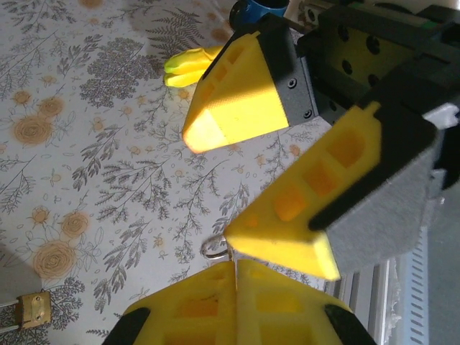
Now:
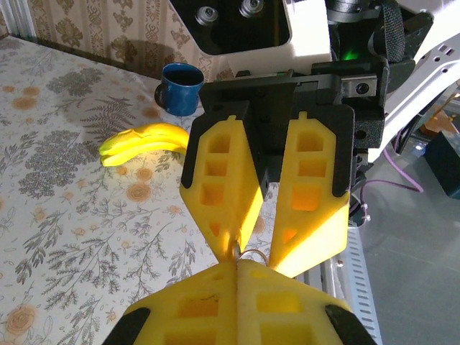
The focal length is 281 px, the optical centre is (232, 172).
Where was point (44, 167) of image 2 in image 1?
[105, 75]
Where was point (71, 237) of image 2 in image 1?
[126, 154]
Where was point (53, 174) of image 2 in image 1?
[114, 84]
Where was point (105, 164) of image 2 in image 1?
[168, 83]
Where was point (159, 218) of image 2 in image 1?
[216, 152]
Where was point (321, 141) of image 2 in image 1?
moved
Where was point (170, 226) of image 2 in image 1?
[227, 163]
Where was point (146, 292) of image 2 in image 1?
[195, 226]
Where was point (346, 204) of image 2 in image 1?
moved
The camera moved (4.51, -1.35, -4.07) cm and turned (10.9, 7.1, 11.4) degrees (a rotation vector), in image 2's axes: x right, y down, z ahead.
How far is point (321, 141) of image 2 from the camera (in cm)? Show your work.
In image 1: it moved, so can't triangulate
Estimated depth ≈ 11.1 cm
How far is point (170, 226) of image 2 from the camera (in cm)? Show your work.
In image 1: (227, 163)
Lens distortion: small
With the camera's turn undone = (227, 163) rotated by (-10.9, -7.1, -11.4) degrees = (195, 221)
Parallax in x = 195 - 170 = 25 px
Pixels from centre = 195 - 232 = -37 px
Depth = (focal length * move right - pixels from centre * move ahead) / parallax = (281 * 4.51 - (-37) * (-4.07)) / 25 = (1267.31 - 150.59) / 25 = 1116.72 / 25 = 44.7 cm
